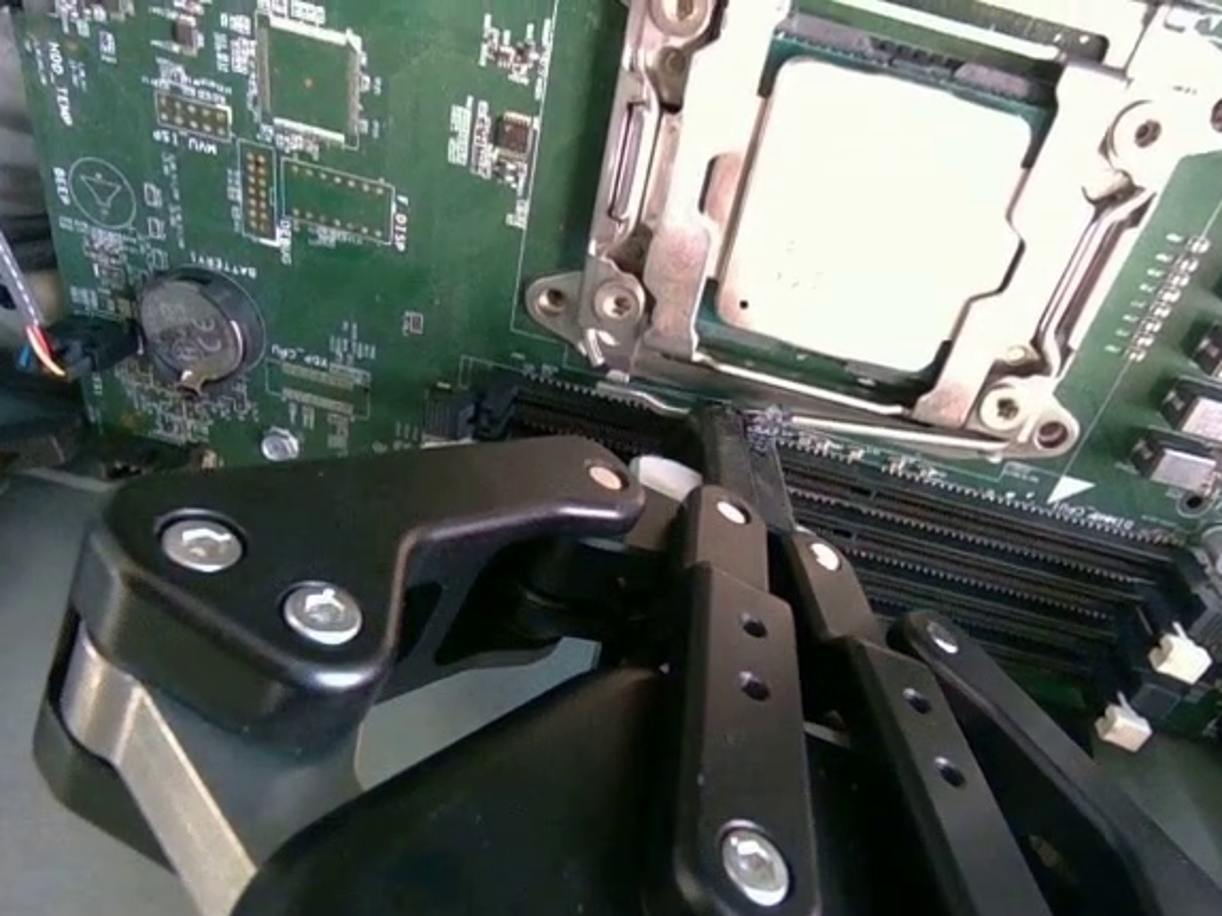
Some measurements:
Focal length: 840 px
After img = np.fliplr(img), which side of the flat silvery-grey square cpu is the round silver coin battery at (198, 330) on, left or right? Right
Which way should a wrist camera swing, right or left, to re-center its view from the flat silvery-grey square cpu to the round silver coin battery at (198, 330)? Left
